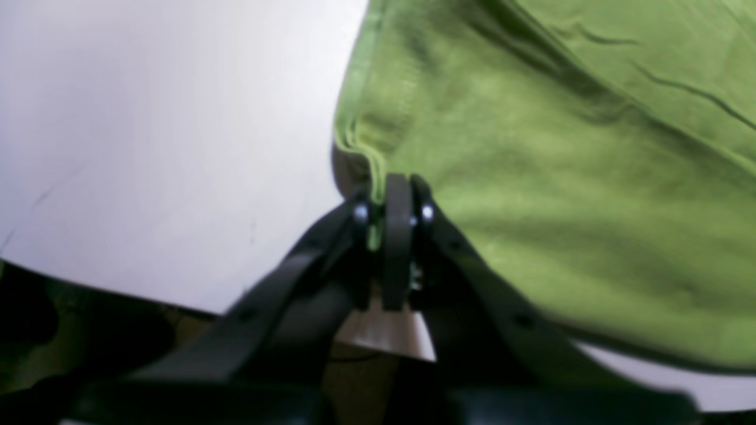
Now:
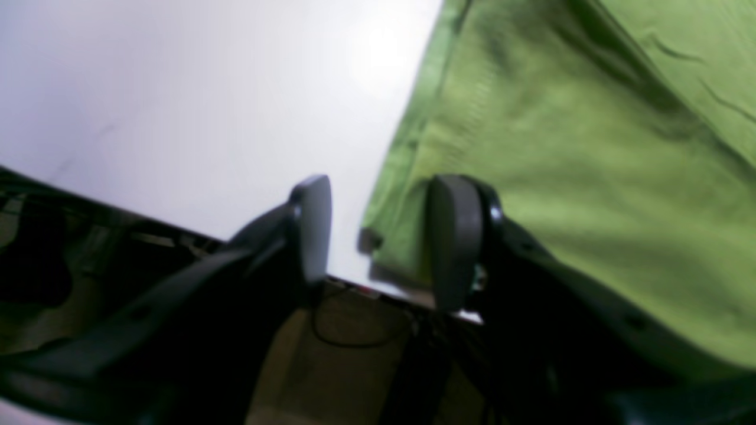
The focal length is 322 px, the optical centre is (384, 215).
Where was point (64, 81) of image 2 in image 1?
out of view
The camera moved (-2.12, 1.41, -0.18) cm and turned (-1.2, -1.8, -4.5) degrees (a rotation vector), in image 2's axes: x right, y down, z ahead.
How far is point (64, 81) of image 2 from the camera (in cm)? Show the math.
In image 1: out of view, so can't triangulate
Depth by eye: about 12.1 cm
